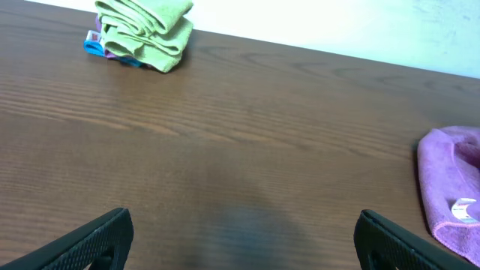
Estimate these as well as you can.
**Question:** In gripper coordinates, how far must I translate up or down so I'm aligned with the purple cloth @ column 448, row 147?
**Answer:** Go 104 millimetres down.

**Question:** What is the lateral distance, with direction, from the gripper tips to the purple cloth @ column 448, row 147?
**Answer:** Something like 312 millimetres right.

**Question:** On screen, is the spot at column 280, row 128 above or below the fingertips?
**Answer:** In the image, the spot at column 280, row 128 is above the fingertips.

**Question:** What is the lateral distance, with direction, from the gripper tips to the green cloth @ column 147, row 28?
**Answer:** Something like 142 millimetres left.

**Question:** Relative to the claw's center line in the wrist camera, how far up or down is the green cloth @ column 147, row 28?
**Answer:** About 56 millimetres up.

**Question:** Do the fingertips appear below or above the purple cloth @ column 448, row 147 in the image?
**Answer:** In the image, the fingertips are below the purple cloth @ column 448, row 147.

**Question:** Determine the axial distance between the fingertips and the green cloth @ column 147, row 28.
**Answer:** About 325 millimetres, forward only.

